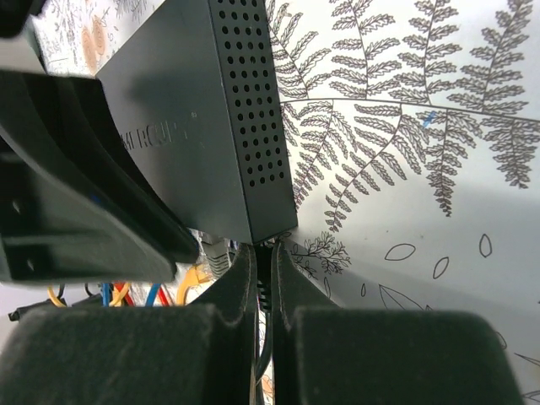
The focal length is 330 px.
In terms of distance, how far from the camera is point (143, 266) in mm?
153

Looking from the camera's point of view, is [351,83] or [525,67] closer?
[525,67]

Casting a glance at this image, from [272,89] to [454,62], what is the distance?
6.7cm

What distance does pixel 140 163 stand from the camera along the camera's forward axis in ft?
0.68

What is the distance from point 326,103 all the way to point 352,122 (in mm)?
13

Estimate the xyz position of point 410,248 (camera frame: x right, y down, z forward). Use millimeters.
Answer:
(45, 13, 105)

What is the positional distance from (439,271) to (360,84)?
0.06m

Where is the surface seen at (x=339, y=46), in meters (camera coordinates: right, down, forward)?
(0.022, -0.051, 0.105)

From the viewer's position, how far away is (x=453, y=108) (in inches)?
3.35

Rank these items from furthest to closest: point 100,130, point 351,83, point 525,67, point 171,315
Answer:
point 100,130 → point 351,83 → point 525,67 → point 171,315

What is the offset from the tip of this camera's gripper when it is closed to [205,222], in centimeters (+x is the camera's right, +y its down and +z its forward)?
(-3.1, -1.1, 1.5)

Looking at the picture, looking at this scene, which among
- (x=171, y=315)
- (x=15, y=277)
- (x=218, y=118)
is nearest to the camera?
(x=171, y=315)

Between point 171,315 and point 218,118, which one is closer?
point 171,315

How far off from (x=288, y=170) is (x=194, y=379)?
0.374 feet

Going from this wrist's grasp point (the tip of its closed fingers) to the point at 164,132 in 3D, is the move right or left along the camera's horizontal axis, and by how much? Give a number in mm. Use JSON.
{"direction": "left", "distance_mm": 53}

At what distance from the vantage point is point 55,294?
50.6 cm

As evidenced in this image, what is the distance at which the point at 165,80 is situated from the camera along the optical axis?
15.4 centimetres

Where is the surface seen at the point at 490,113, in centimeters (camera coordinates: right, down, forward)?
(5.3, -2.2, 7.9)

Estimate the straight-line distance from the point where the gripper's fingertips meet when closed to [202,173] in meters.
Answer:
0.04

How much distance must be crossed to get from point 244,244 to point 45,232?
0.321 ft

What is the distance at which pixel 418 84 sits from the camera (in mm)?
90

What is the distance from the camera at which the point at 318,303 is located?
8.0cm

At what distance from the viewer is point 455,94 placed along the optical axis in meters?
0.08

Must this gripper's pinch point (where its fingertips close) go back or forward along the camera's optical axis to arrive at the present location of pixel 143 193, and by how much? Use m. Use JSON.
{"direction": "forward", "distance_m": 0.021}

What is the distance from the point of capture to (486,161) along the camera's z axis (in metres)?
0.08
